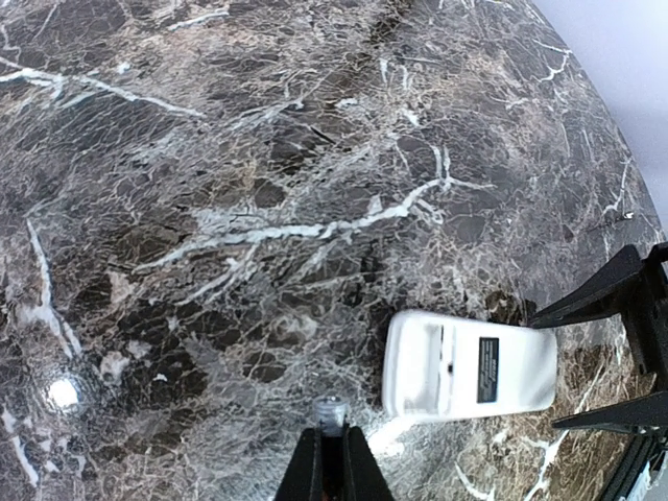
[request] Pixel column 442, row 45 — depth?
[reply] It's 0.257 m away.
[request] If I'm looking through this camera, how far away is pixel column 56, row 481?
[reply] Looks like 0.110 m.
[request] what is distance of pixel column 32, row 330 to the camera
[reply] Close to 0.124 m.
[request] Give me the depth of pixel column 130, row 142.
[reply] About 0.159 m.
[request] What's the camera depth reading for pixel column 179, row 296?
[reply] Roughly 0.152 m.
